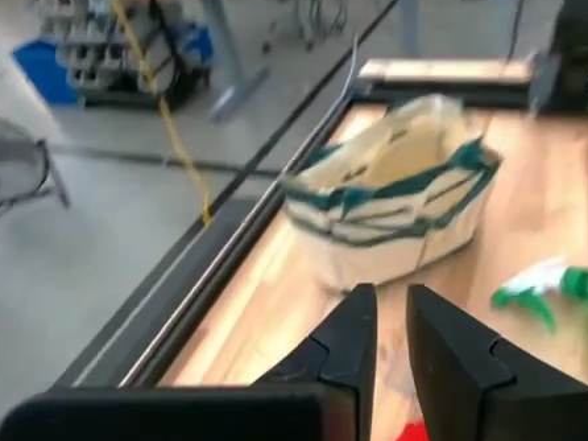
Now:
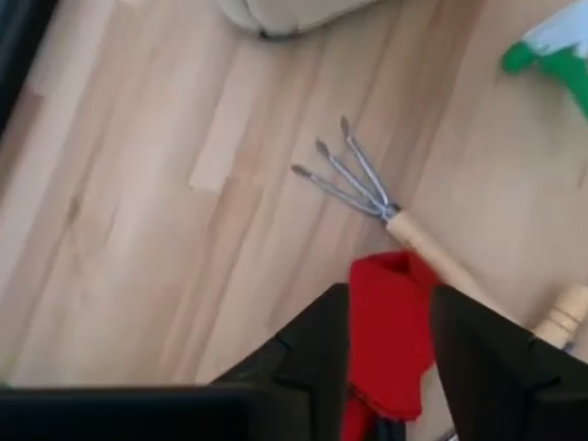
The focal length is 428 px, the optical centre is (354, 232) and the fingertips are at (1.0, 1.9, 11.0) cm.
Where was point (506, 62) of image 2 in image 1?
[494, 300]
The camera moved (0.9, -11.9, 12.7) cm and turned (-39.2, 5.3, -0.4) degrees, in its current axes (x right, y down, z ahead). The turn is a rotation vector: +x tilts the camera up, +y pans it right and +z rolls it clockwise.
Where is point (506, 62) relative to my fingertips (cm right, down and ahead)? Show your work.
Match in image 1: (494, 300)
Lens distortion: small
Corrected for the turn = (494, 300) rotated by (39.2, -5.3, 0.4) degrees = (467, -13)
Parallax in y = -13 - 62 = -75 px
Pixels from centre = -13 - 232 = -245 px
Depth = (focal length * move down - pixels from centre * move ahead) / parallax = (428 * (-11.9) - (-245) * 12.7) / (-75) = (-5093.2 - (-3111.5)) / (-75) = -1981.7 / (-75) = 26.4 cm
Right of the camera = (x - centre x) * depth / focal length = (506 - 354) * 26.4 / 428 = 9.4 cm
Down from the camera = (y - centre y) * depth / focal length = (62 - 232) * 26.4 / 428 = -10.5 cm
Offset = (right, down, depth) - fingertips = (9.4, -10.5, 26.4) - (1.0, 1.9, 11.0) = (8.4, -12.4, 15.4) cm
Is that point where the fingertips would close? no
